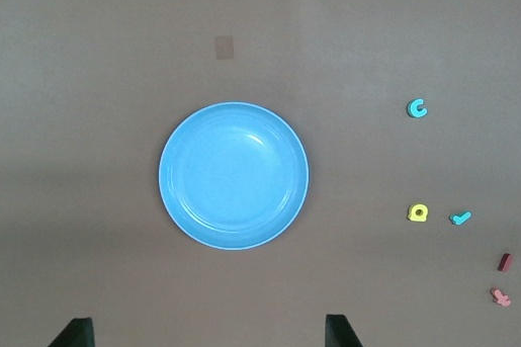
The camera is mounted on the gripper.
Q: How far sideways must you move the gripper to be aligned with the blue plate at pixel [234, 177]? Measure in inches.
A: right 0.2
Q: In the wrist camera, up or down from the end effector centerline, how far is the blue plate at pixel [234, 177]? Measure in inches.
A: up 1.1
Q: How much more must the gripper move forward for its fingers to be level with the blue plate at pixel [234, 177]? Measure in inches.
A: 14.9
